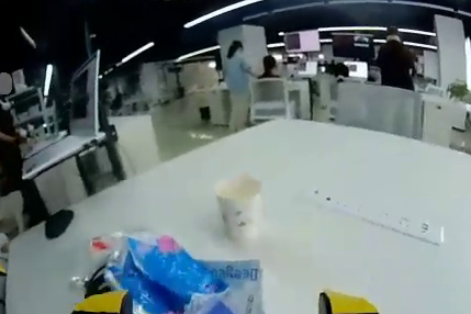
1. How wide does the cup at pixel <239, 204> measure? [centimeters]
5.6 centimeters
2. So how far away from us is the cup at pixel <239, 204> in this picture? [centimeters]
31.0 centimeters
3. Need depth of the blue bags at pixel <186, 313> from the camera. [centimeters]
19.7 centimeters
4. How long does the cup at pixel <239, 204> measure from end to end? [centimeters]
9.2 centimeters
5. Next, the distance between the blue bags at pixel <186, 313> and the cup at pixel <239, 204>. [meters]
0.161 meters
